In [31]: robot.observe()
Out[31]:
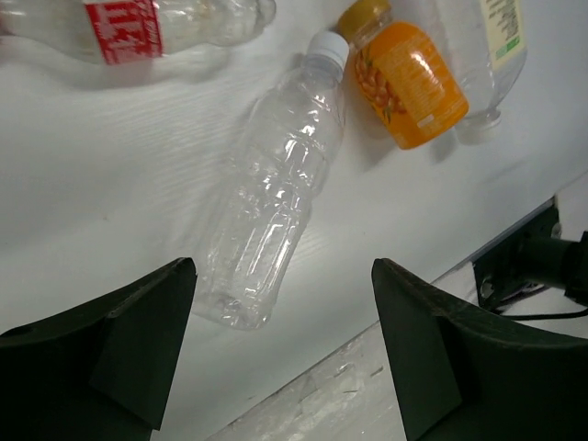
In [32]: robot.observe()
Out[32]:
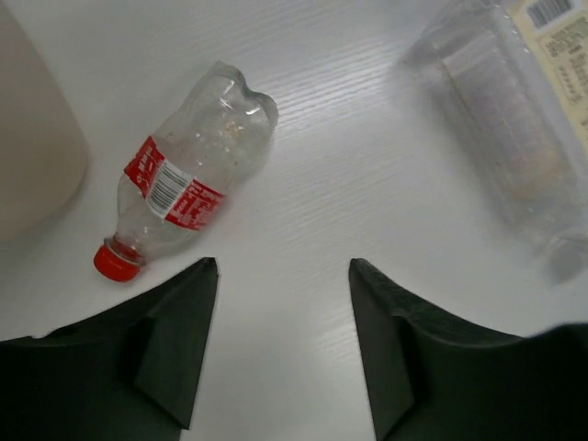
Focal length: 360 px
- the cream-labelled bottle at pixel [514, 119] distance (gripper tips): 26 cm.
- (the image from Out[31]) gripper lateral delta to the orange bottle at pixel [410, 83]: 9 cm right.
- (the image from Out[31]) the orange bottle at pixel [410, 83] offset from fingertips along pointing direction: 17 cm.
